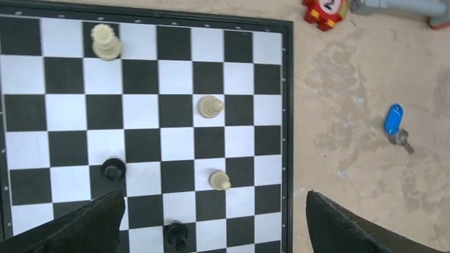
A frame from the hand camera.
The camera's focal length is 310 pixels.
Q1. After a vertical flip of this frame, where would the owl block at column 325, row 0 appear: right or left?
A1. right

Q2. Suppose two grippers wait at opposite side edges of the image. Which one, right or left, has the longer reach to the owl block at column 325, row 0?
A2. left

